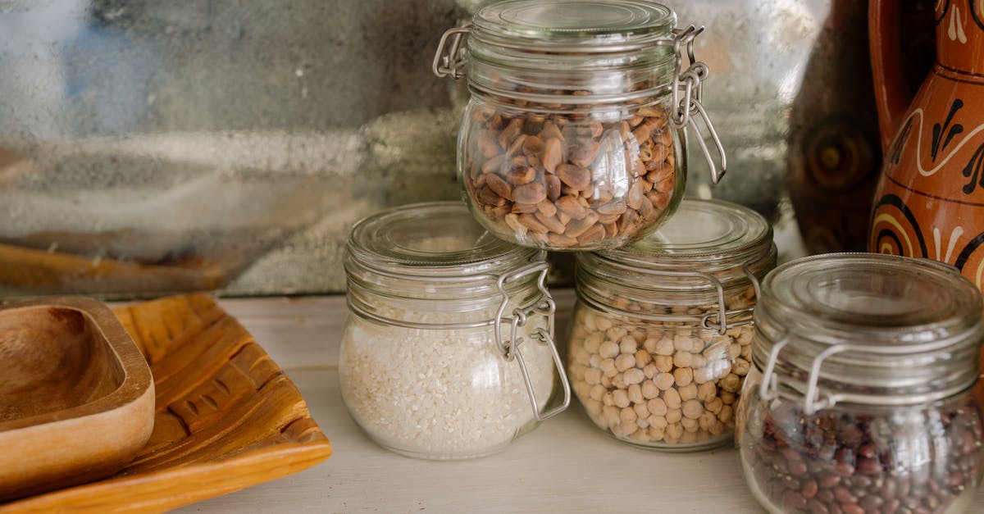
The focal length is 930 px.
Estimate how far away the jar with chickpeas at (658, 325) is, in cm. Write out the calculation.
Edges: (685, 198), (683, 451)
Real span: about 18.0 cm
Apparent span = sqrt((685 - 683)^2 + (451 - 198)^2) = 253 px
Depth = focal length * real span / apparent span = 930 * 18.0 / 253 = 66.2 cm
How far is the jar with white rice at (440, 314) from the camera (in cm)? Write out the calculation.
Edges: (455, 201), (455, 460)
Real span: about 18.3 cm
Apparent span = 460 - 201 = 259 px
Depth = focal length * real span / apparent span = 930 * 18.3 / 259 = 65.7 cm
